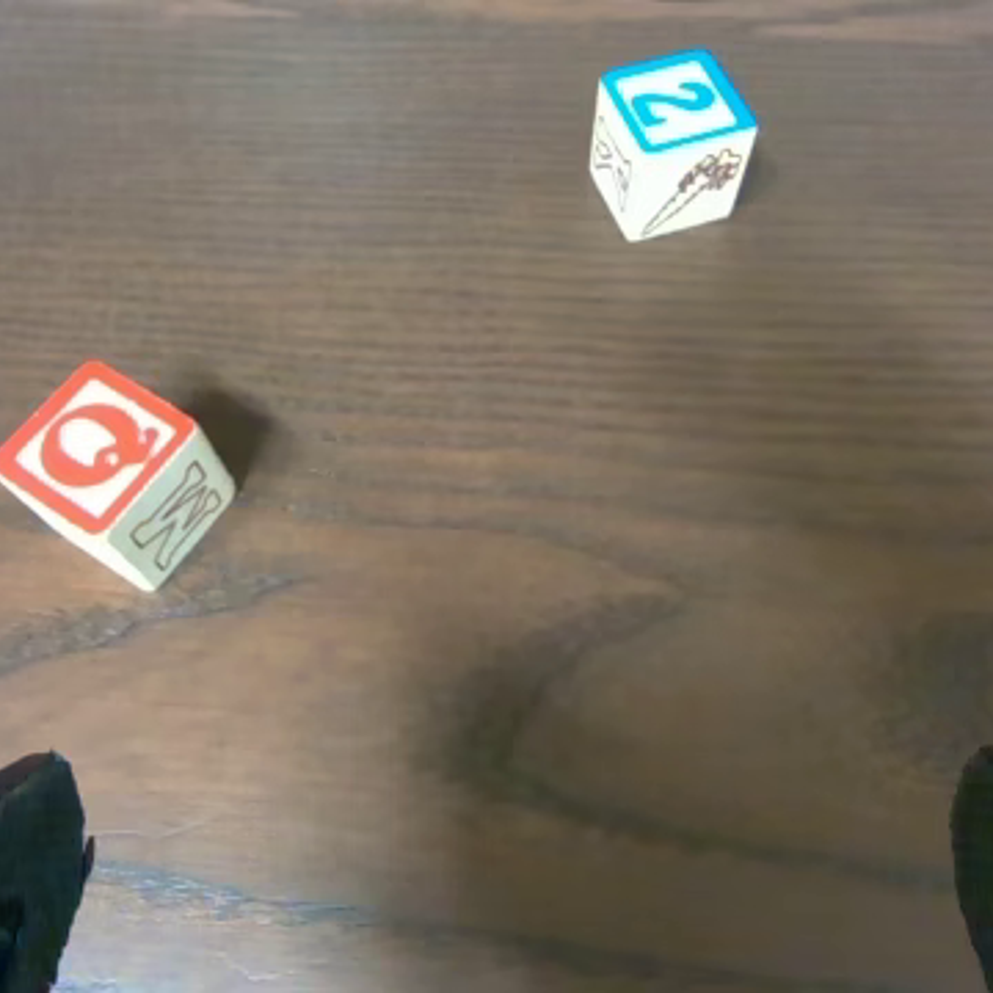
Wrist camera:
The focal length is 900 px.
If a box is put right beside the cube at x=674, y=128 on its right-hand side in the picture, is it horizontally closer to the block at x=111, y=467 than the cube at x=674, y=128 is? no
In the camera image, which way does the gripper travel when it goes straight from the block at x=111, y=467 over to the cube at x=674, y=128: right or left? right
